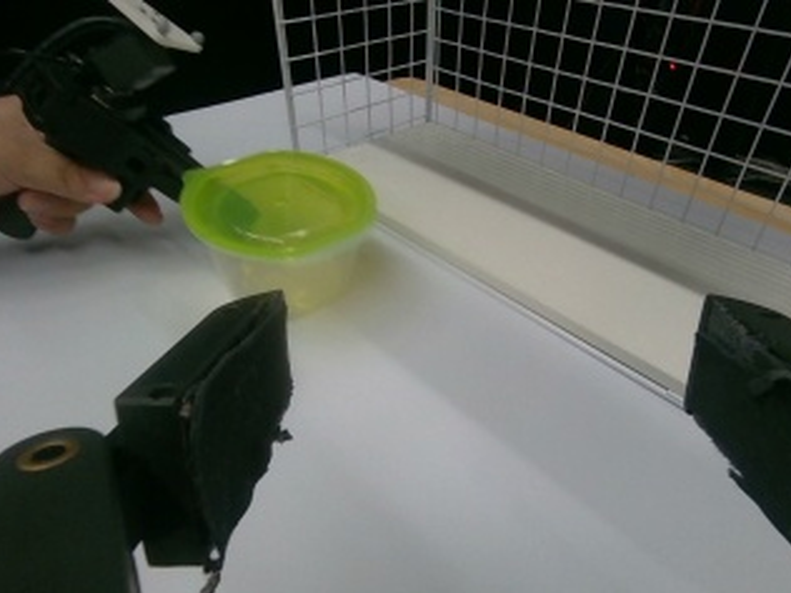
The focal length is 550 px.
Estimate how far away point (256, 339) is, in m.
0.08
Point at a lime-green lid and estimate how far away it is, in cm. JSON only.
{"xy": [274, 206], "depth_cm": 34.0}
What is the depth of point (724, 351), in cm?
8.6
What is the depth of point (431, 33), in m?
0.50
